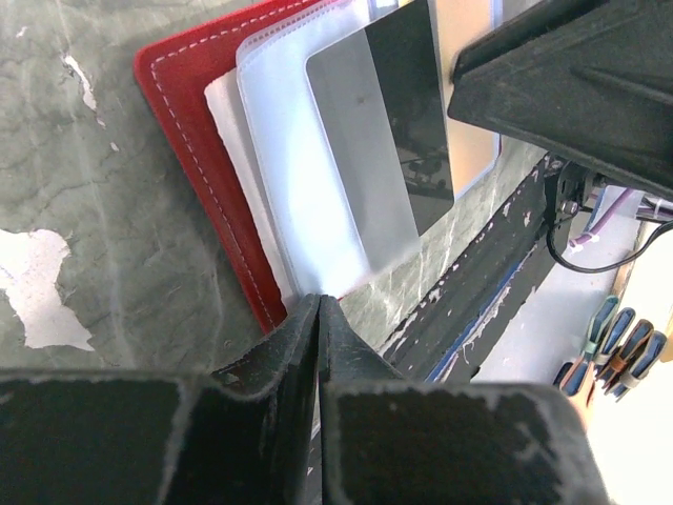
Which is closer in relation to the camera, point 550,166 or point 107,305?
point 107,305

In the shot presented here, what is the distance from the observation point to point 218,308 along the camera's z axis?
128mm

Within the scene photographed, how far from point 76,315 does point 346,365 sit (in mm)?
67

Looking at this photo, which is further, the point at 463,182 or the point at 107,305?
the point at 463,182

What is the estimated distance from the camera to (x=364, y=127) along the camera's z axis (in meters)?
0.134

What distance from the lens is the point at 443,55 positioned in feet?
0.492

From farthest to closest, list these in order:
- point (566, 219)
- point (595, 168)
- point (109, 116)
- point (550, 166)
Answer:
point (566, 219)
point (550, 166)
point (595, 168)
point (109, 116)

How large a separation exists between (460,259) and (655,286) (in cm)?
66.8

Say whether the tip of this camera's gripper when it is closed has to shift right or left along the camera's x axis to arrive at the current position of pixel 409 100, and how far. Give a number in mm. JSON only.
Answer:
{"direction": "right", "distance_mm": 25}

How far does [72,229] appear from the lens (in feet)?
0.305

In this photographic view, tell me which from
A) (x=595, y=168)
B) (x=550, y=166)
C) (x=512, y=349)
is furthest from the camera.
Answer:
(x=512, y=349)

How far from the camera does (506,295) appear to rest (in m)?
0.292

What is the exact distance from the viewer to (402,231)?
16.8 centimetres

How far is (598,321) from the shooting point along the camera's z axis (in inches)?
24.44

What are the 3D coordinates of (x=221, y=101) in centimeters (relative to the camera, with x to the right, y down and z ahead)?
(-2.7, -3.7, 9.8)

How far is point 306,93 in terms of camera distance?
0.114 meters

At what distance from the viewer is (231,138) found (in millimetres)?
104

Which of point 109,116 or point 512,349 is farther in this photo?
point 512,349

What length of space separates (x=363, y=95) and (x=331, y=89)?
0.044ft

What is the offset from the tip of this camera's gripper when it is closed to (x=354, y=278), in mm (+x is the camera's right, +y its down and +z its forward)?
(6, -10, 7)

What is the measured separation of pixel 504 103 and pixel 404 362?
0.145 metres

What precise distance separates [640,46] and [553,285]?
32.9 cm

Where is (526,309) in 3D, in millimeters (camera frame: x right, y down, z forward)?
(162, 46, 349)

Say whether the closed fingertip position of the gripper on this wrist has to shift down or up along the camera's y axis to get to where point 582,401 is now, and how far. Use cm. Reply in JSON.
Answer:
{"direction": "down", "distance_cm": 17.2}

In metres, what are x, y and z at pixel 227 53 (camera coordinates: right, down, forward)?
(-0.027, -0.050, 0.102)

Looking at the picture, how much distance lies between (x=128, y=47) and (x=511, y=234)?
25.2cm

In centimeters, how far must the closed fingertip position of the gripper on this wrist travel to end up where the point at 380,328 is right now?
5.6
